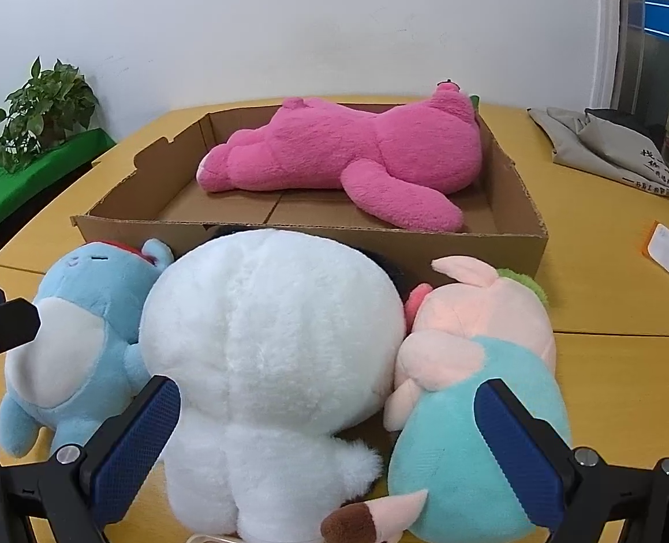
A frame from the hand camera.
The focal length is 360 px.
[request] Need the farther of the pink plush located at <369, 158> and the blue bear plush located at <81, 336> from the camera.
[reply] pink plush
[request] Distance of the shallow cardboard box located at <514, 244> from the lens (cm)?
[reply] 23.7
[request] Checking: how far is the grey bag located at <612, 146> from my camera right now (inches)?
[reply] 19.6
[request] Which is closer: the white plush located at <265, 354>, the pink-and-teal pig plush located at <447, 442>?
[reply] pink-and-teal pig plush
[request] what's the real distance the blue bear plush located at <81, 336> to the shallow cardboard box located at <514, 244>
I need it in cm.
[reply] 31.0
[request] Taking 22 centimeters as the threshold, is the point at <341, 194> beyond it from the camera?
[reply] yep
